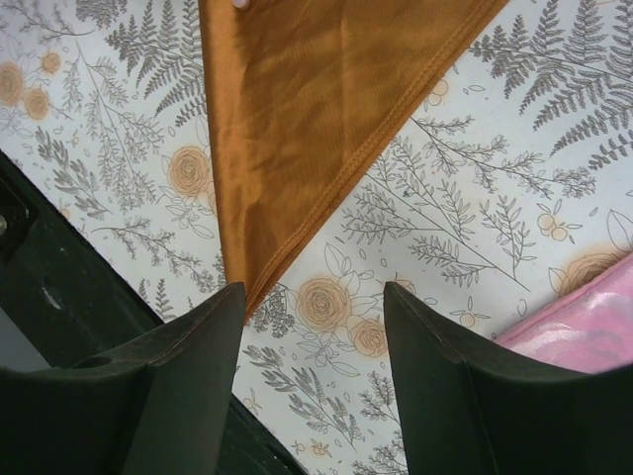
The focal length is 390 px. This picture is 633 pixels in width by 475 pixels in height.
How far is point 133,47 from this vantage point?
314mm

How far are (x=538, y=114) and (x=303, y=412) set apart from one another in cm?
25.7

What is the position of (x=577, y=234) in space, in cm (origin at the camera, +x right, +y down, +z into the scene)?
(15.4, -0.5, 22.8)

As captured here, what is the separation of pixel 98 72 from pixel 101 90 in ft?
0.050

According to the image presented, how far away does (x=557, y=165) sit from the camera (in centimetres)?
22.8

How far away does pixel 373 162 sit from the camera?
0.854 feet

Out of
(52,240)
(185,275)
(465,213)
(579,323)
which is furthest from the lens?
(52,240)

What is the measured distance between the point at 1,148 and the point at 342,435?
405 mm

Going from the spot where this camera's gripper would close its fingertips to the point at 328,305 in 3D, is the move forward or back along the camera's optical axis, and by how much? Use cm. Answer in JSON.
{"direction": "forward", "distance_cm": 13.0}

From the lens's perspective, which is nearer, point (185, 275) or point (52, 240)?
point (185, 275)

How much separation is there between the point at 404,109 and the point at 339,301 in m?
0.136

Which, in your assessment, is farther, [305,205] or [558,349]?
[305,205]

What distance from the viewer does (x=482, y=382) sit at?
62 millimetres

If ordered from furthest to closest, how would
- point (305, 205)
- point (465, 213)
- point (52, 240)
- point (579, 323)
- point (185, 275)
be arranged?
point (52, 240)
point (185, 275)
point (305, 205)
point (465, 213)
point (579, 323)

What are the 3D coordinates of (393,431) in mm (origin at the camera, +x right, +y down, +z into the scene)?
(54, 134, 271)

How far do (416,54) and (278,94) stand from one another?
0.318 feet

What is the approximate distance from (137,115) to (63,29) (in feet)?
0.362

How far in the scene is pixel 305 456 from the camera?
294mm

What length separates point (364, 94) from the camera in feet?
0.845

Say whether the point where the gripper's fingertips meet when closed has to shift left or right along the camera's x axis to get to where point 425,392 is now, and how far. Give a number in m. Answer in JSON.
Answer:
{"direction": "right", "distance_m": 0.028}

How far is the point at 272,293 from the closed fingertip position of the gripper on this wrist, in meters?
0.147

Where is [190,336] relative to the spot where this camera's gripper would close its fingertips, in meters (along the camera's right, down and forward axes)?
(-0.028, 0.003, -0.058)

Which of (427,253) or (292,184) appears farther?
(292,184)

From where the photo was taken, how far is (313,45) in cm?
26.6

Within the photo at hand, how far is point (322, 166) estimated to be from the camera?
0.270 meters

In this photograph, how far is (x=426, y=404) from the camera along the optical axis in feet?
0.302

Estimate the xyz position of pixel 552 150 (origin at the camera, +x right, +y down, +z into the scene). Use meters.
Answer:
(0.140, -0.054, 0.229)
